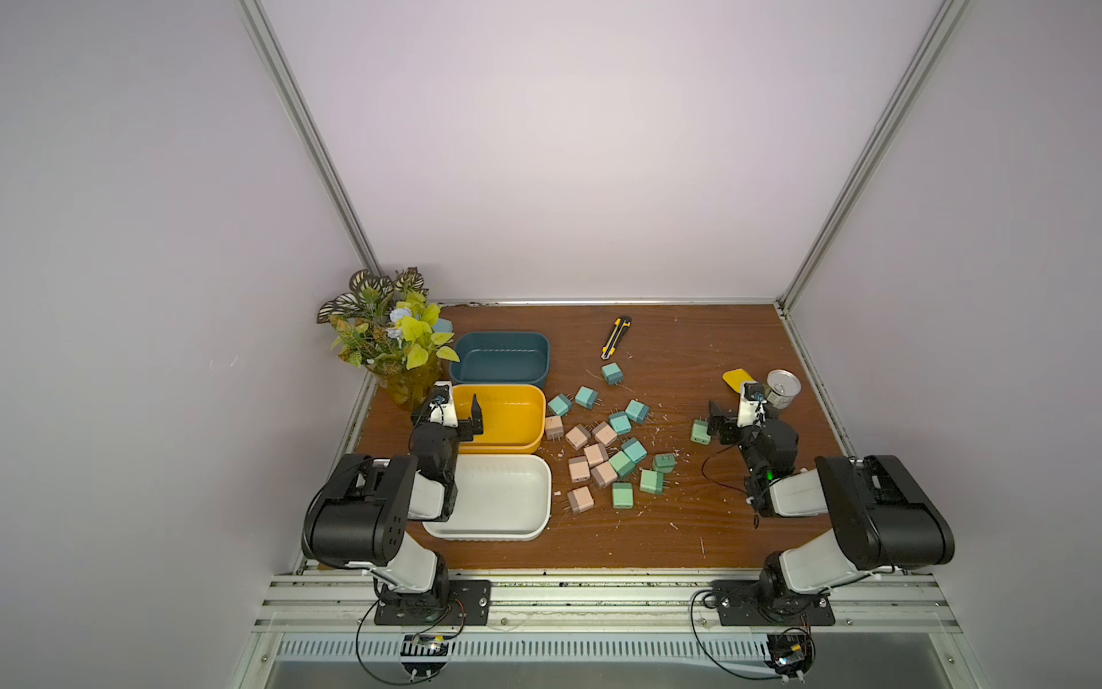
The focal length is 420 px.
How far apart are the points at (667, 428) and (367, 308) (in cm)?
73.7
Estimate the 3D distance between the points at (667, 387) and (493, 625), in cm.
63.0
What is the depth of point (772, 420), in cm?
73.9
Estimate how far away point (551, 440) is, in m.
0.94
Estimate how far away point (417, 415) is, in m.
0.83
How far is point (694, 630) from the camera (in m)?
0.72
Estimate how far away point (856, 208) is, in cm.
97.7
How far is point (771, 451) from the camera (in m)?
0.71
